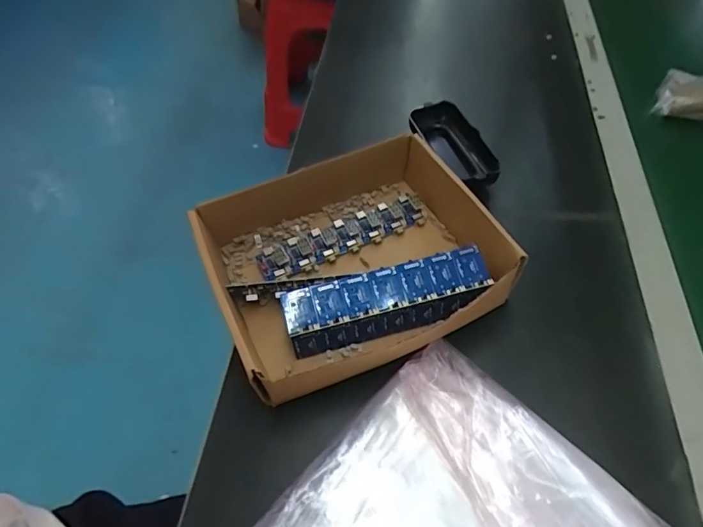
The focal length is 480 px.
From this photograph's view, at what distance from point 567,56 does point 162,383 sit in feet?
7.04

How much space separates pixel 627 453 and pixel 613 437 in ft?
0.04

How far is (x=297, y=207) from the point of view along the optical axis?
1.362ft

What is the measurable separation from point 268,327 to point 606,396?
0.24 m

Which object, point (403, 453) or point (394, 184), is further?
point (394, 184)

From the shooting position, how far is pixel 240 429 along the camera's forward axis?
0.32 m

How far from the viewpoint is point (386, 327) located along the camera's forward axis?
34.3 cm

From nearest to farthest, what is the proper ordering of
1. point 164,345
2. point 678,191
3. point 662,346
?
1. point 662,346
2. point 678,191
3. point 164,345

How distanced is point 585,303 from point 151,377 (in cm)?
218.9

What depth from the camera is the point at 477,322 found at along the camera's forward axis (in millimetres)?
357

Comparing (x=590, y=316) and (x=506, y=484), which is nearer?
(x=506, y=484)

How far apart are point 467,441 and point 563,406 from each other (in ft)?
0.26

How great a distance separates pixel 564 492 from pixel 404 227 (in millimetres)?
227

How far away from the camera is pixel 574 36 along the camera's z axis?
0.60 m

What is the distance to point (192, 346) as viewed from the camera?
2180 mm

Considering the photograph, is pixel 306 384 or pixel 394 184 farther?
pixel 394 184

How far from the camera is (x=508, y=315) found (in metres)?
0.37

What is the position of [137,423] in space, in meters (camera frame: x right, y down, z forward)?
(-0.984, 0.737, 2.225)

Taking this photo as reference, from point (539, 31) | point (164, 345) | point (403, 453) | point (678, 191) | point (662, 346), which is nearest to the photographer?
point (403, 453)

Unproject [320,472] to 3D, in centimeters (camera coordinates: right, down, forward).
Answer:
(-1.9, 12.9, 29.8)

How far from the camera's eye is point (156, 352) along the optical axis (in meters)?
2.16

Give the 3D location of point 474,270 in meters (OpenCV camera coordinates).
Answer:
(0.089, 0.005, 0.351)

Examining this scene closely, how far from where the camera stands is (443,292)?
0.34 m
